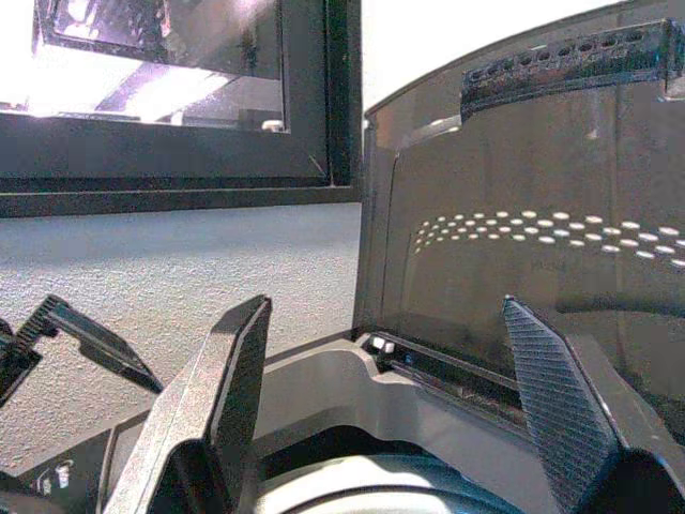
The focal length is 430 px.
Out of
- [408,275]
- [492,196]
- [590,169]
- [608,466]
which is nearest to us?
[608,466]

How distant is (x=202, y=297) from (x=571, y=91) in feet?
1.43

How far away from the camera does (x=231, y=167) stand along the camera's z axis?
562mm

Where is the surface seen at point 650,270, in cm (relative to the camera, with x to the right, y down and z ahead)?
(18.8, 1.1, 25.9)

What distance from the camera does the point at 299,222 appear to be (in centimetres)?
60.7

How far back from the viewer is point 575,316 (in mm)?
300

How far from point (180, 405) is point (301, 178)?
0.57m

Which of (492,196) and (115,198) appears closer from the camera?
(492,196)

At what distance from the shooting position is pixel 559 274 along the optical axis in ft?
1.00

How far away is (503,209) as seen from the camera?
0.34 metres

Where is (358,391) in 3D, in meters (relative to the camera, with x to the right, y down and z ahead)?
(0.015, 0.140, 0.431)

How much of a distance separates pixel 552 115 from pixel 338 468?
0.38 metres

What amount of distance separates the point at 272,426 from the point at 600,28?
409 mm

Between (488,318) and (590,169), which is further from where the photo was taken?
(488,318)

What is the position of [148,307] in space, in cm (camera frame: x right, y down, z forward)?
(-22.5, 6.4, 48.9)

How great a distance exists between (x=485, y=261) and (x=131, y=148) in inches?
15.83

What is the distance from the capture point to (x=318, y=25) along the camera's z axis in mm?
613

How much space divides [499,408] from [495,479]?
57 millimetres

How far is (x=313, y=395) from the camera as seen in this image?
0.43 m

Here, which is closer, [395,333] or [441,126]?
[441,126]

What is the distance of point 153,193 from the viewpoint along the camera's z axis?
47.9 cm

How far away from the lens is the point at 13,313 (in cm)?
41.4

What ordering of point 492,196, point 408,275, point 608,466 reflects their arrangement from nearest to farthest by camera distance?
point 608,466, point 492,196, point 408,275
